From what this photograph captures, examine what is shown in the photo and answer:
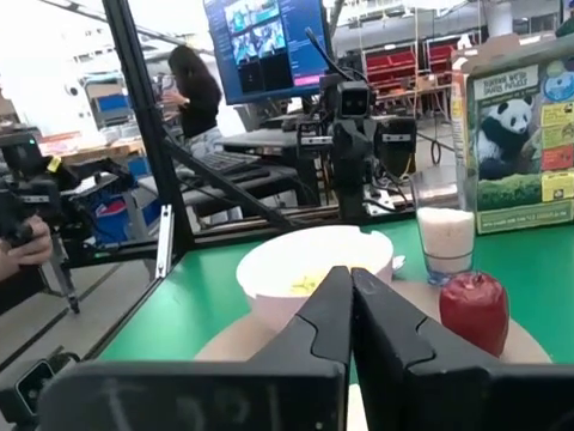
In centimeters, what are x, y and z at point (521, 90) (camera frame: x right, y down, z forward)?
(34.2, -18.2, 53.8)

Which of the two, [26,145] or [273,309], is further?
[26,145]

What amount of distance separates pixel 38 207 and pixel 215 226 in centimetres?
37.1

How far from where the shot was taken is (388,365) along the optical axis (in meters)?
0.068

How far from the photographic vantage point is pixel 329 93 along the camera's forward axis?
641 mm

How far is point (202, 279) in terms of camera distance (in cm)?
70.0

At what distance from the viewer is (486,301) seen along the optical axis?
1.093ft

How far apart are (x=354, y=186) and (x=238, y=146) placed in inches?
33.75

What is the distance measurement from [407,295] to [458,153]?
0.836 feet

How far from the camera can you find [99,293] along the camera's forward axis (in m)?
3.204

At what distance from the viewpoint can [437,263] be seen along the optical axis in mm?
501

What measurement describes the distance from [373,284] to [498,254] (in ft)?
1.824

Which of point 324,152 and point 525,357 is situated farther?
point 324,152

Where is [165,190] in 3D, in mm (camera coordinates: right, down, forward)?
(-246, -50, 808)

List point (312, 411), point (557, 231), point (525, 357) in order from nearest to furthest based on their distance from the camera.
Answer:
point (312, 411) < point (525, 357) < point (557, 231)

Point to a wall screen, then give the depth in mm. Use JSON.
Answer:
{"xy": [261, 43], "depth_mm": 1421}

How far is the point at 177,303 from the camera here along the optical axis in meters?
0.628

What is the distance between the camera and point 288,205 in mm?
1234
